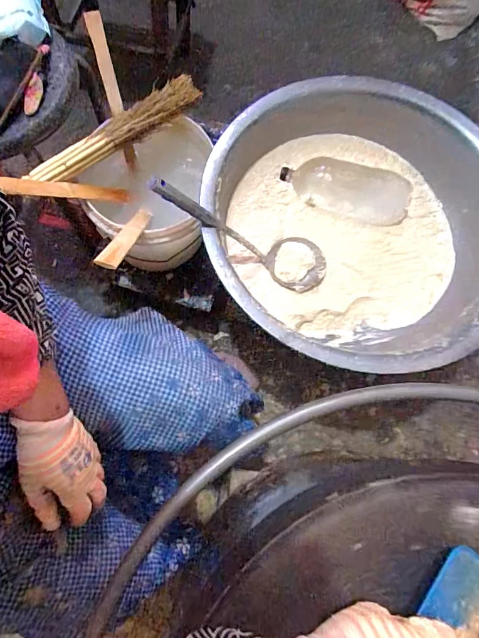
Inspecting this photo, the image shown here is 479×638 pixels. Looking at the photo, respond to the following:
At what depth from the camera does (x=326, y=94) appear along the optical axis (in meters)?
0.746

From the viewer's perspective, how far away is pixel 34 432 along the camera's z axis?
0.402 m

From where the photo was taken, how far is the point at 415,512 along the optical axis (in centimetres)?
44.3

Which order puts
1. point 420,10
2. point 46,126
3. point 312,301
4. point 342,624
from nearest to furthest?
point 342,624 < point 46,126 < point 312,301 < point 420,10

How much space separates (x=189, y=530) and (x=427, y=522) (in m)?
0.369

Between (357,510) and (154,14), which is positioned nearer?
(357,510)

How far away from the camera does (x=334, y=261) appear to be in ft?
2.542

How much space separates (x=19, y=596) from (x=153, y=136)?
28.08 inches

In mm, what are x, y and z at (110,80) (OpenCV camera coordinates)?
(-235, -436, 648)

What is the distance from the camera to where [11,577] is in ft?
1.419

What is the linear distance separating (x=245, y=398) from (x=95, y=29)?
25.21 inches

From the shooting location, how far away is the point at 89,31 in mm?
588

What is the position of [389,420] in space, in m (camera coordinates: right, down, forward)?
(0.340, 0.229, 1.004)

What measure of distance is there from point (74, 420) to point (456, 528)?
414 mm

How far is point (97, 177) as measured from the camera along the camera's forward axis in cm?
72.6

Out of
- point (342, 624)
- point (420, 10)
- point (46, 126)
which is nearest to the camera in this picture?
point (342, 624)

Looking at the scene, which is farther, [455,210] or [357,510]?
[455,210]

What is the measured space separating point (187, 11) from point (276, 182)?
2.407ft

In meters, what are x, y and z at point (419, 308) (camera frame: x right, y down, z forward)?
(0.329, -0.028, 0.791)

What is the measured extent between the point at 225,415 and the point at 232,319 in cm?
51.3

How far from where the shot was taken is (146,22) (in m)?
1.129

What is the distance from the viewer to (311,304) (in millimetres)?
739

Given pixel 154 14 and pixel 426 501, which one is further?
pixel 154 14
